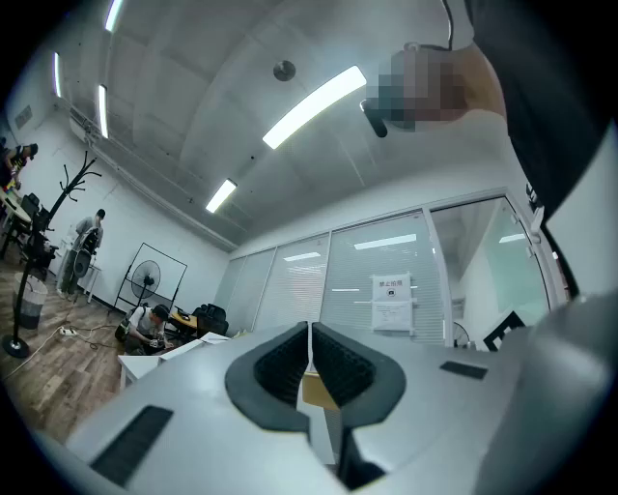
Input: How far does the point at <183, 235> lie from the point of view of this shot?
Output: 351.3 centimetres
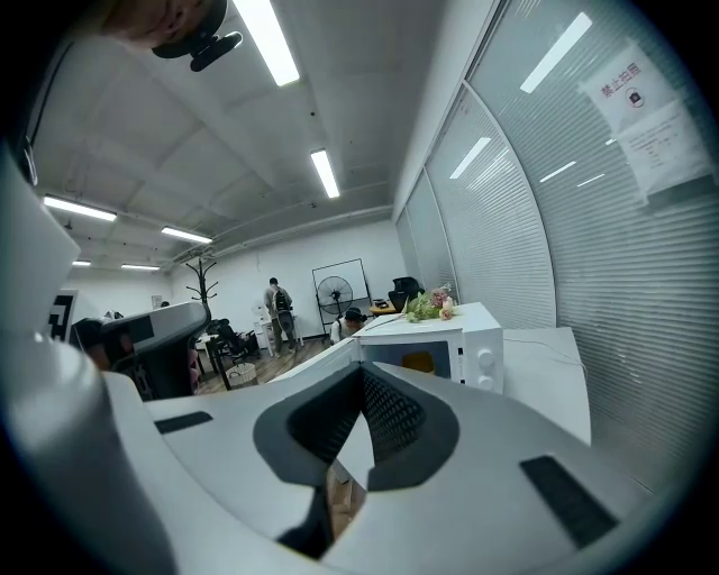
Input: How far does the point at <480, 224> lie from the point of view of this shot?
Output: 125.0 centimetres
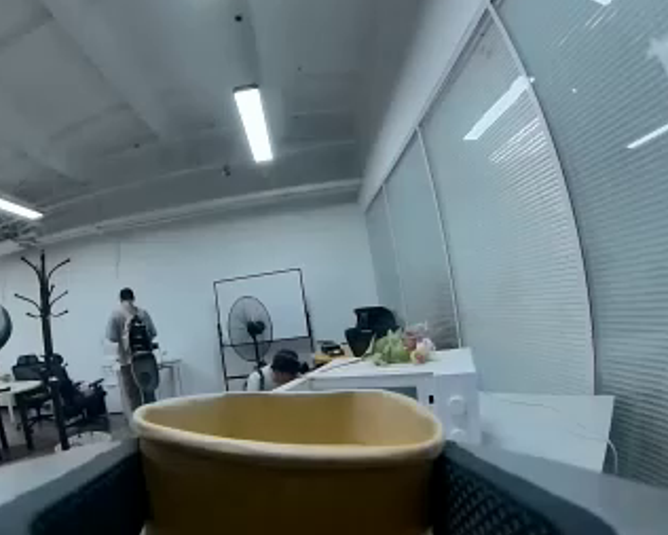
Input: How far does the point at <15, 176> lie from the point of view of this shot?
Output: 371.4 centimetres
